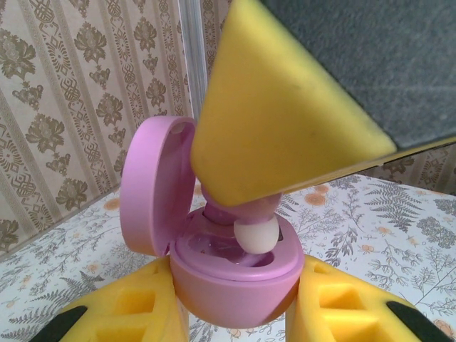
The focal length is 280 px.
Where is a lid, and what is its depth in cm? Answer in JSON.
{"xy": [144, 187], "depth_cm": 6.2}
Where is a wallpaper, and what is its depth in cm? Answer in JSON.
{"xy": [90, 68], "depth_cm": 55.0}
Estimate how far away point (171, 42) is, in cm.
70.9
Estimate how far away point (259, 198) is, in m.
0.063
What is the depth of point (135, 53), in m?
0.627
